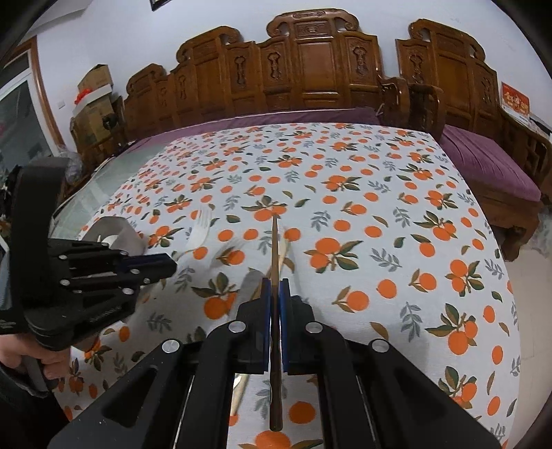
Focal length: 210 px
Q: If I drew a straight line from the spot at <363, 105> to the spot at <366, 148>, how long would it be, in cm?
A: 78.1
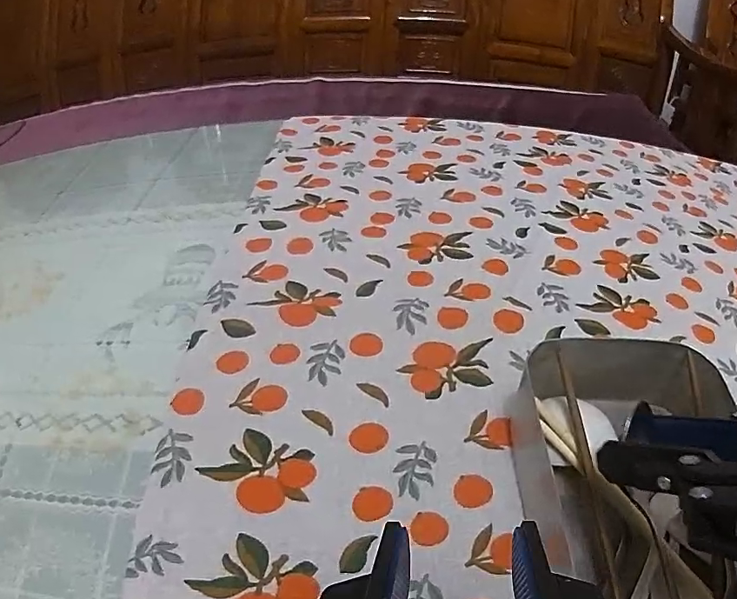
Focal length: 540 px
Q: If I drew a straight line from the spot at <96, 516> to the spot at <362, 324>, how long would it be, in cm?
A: 21.3
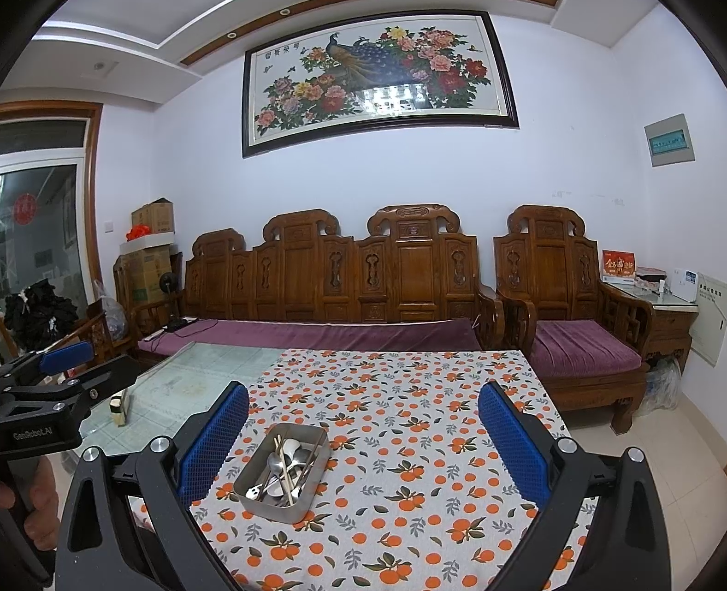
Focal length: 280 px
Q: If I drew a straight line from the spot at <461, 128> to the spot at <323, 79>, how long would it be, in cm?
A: 93.6
